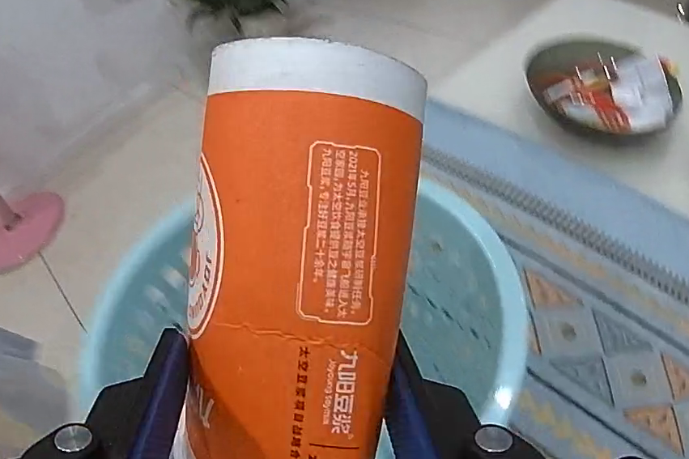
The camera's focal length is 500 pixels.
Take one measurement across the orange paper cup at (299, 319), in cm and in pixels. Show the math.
Actual size ≈ 4.4 cm
Edge pixels: (188, 308), (399, 330)
Apparent size = √((399 - 188)² + (330 - 308)²) = 212 px
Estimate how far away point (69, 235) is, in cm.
147.0
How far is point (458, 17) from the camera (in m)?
1.80
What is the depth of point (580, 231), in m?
0.55
